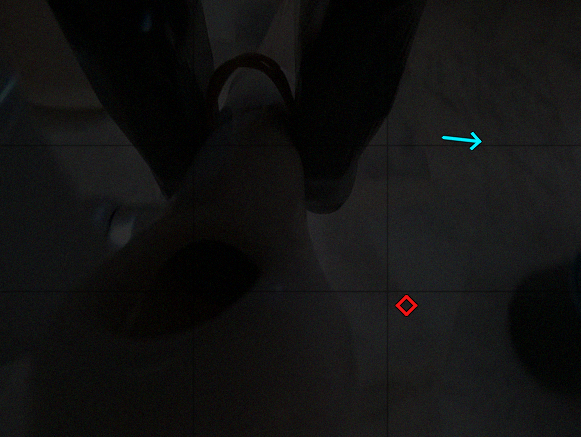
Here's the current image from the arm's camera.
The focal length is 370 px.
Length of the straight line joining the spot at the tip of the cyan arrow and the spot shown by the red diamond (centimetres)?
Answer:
about 43.8cm
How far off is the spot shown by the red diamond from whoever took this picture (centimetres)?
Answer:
about 71.3cm
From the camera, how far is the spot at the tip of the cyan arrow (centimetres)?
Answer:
about 86.5cm
